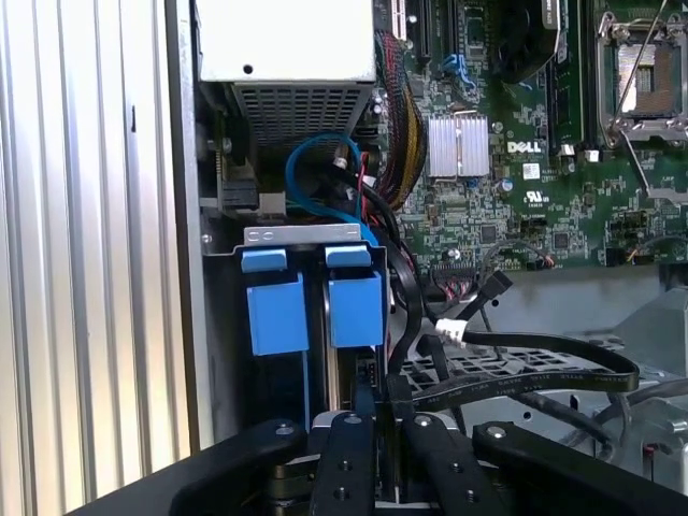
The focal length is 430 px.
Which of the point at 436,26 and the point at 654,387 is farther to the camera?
the point at 436,26

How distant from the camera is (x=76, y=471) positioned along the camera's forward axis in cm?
29.5

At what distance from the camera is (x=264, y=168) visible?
244 mm

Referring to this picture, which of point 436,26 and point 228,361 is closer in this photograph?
point 228,361

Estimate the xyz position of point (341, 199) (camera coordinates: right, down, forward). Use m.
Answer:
(-0.002, -0.034, 0.233)

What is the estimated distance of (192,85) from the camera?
0.462 feet

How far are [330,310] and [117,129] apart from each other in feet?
0.766

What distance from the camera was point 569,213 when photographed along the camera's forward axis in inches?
12.50

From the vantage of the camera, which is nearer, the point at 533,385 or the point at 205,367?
the point at 205,367

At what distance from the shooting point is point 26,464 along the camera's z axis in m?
0.291

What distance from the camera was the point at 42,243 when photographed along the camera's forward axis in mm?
290

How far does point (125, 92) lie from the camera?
11.68 inches

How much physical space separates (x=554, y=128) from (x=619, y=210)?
8.4 centimetres

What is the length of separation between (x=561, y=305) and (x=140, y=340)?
319 millimetres

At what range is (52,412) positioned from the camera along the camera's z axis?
0.960ft

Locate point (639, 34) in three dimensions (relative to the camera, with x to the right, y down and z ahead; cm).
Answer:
(22.2, -17.1, 31.6)

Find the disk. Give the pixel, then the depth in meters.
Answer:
[355,306], 0.162 meters

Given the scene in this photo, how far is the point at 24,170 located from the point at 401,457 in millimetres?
313
